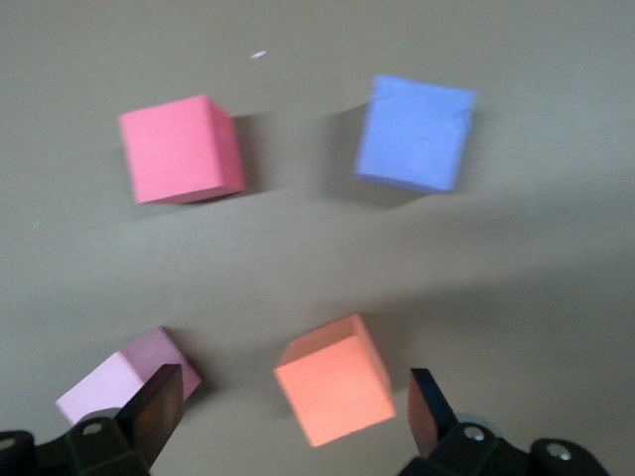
Question: how far sideways is the pink block located at column 123, row 381 from the tool tip
Reply in plain English.
Answer: It comes to 12.7 cm left.

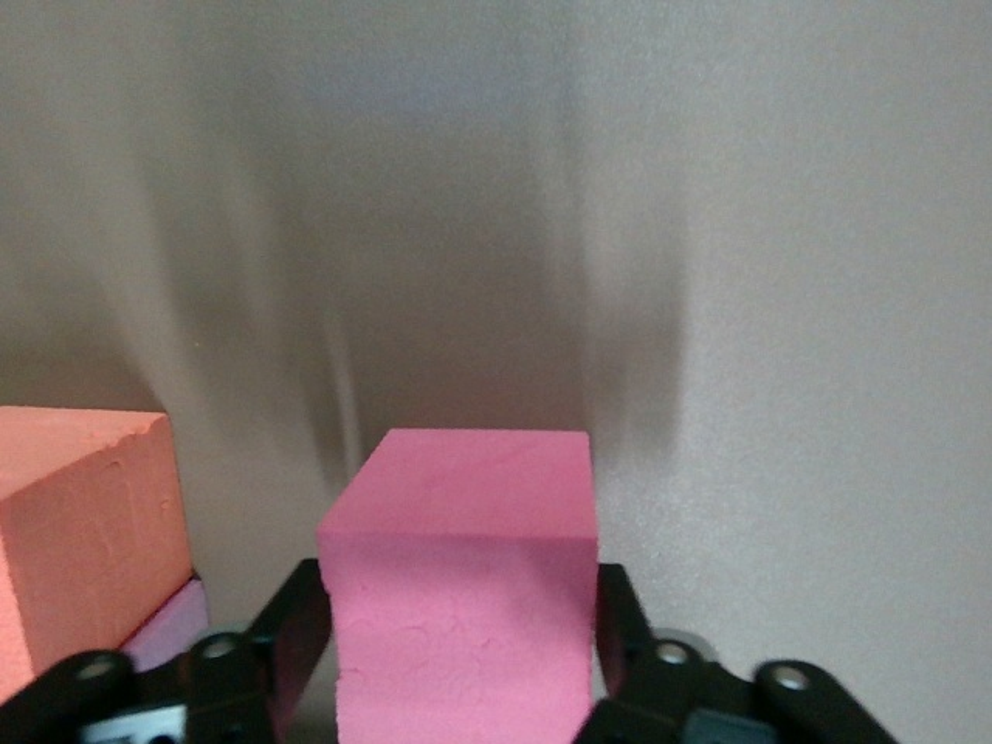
Question: how far sideways is the red block located at column 464, row 595 from the tool tip
Reply in plain English.
Answer: It comes to 0.3 cm right.

